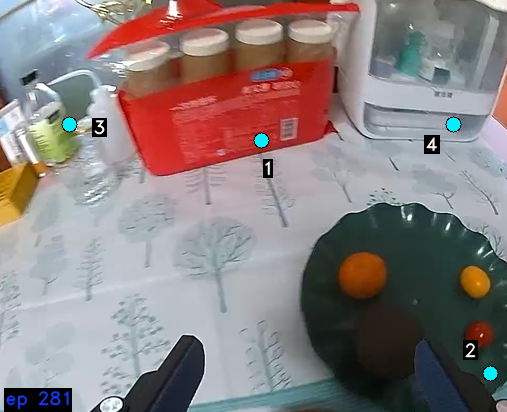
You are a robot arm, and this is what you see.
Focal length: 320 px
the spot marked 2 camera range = 20.8 centimetres.
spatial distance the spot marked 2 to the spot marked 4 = 41.8 centimetres.
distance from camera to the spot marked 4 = 47.0 centimetres.
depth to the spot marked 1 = 46.5 centimetres.
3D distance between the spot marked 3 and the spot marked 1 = 35.4 centimetres.
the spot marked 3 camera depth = 50.8 centimetres.
